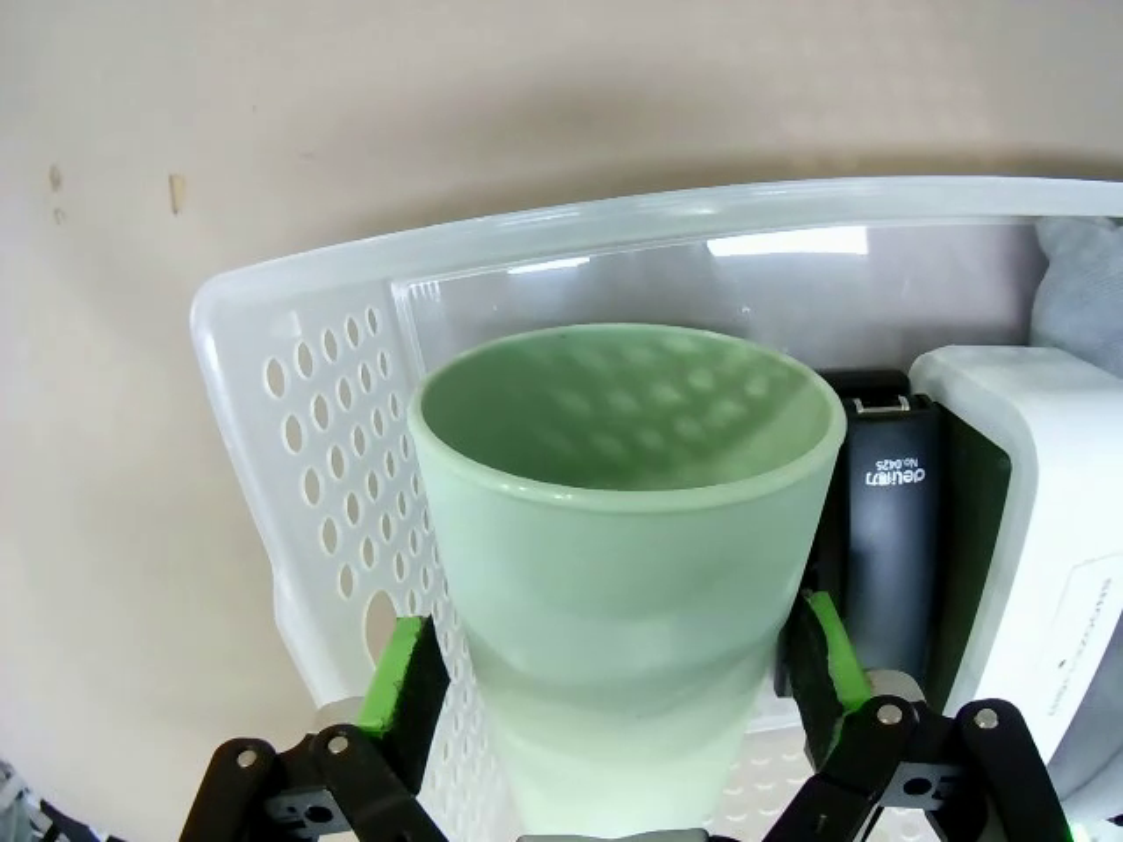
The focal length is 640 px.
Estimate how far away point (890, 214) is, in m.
0.15
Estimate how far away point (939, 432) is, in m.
0.14
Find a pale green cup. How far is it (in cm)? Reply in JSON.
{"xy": [625, 474], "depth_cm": 14.0}
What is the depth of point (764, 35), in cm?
14.0
